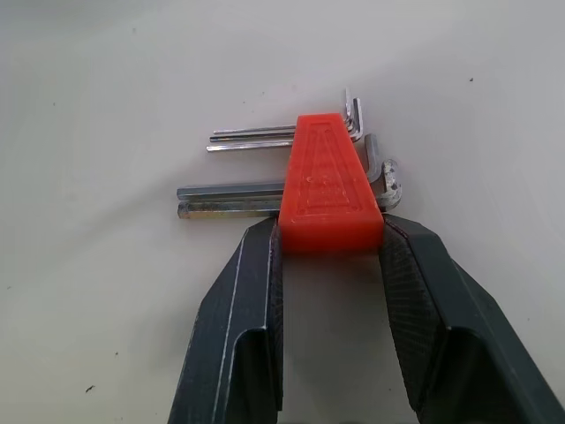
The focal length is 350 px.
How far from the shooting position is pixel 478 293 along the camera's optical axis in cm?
6.2

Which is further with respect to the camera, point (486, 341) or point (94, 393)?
point (94, 393)

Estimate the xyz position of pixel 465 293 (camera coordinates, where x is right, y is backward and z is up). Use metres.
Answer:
(0.033, -0.062, -0.015)

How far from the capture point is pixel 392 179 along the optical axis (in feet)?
0.35

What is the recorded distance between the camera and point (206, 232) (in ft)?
0.35

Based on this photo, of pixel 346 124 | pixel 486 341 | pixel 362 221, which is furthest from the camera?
pixel 346 124

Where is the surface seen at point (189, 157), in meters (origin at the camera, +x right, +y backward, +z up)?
(-0.030, -0.118, 0.018)

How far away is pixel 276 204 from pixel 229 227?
16 millimetres

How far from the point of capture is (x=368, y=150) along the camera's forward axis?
4.37 inches

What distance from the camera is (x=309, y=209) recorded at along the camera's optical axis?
87 millimetres

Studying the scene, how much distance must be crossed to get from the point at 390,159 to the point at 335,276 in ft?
0.13

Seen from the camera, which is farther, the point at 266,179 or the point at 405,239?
the point at 266,179

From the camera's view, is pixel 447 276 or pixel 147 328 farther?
pixel 147 328

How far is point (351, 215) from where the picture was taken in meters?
0.09

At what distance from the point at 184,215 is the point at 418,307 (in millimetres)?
70

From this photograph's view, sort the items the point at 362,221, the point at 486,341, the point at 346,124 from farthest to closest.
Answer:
the point at 346,124 → the point at 362,221 → the point at 486,341

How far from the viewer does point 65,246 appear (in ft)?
0.36

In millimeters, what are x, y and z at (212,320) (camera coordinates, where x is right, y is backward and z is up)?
(-12, -62, -19)

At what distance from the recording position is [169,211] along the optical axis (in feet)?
0.36

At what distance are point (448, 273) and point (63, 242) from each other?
110mm

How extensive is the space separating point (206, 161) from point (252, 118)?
0.074 ft

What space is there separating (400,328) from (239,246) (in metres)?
0.04

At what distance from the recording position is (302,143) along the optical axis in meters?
0.10
